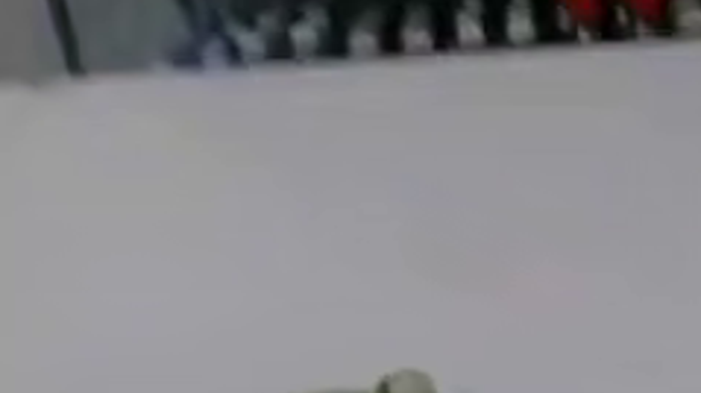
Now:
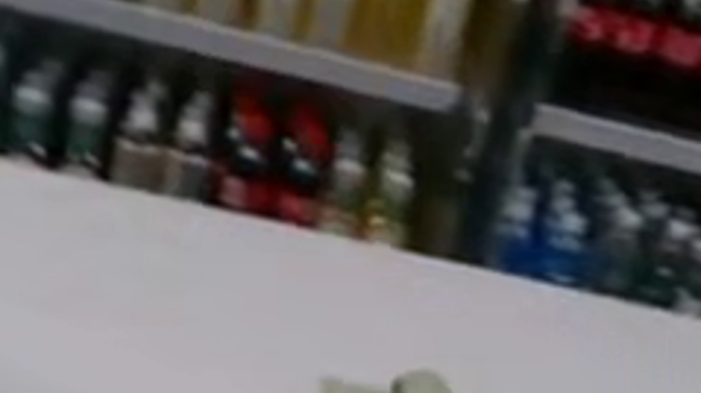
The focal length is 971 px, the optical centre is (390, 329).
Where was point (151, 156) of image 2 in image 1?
hidden
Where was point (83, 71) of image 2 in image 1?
[402, 8]
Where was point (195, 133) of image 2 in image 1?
[524, 31]
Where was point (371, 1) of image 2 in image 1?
out of view
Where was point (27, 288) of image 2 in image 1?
[457, 161]
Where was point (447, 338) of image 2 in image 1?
out of view
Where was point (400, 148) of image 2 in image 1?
out of view
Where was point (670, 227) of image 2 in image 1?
out of view
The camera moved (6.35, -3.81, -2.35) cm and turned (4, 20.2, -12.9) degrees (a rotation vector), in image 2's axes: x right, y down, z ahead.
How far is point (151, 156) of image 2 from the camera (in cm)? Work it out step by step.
In image 1: hidden, so can't triangulate
Estimated depth: about 132.2 cm
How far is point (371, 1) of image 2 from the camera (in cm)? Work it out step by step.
In image 1: out of view, so can't triangulate
Estimated depth: about 127.5 cm
